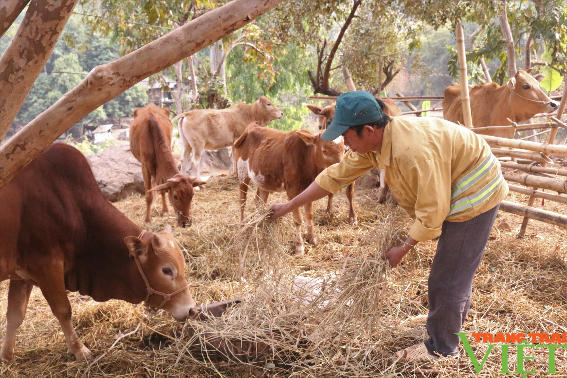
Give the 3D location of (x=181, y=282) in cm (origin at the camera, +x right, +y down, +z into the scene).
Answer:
(-81, 74, 319)

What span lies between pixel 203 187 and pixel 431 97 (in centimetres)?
571

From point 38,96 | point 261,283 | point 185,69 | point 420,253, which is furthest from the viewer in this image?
point 38,96

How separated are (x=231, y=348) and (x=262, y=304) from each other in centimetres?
46

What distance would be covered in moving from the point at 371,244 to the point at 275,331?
3.52 feet

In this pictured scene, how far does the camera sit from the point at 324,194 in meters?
3.12

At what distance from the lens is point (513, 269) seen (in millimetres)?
4430

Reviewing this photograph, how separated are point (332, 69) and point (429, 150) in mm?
8296

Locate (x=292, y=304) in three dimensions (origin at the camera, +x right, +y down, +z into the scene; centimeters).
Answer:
(8, 96, 335)

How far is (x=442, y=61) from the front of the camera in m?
23.6

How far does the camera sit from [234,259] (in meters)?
3.49

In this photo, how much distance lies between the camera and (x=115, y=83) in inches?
73.5

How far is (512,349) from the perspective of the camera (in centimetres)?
309

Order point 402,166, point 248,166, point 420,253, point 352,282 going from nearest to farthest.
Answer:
point 402,166, point 352,282, point 420,253, point 248,166

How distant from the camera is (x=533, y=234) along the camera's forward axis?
5.49 meters

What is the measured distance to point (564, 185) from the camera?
4.21 metres

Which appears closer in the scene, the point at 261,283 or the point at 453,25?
the point at 261,283

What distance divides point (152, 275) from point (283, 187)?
111 inches

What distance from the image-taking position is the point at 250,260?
3.47m

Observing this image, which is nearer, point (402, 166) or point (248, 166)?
point (402, 166)

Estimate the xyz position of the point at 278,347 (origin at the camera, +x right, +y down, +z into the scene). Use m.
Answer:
(-0.04, 1.25, 3.16)

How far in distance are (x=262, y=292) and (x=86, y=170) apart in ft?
6.01
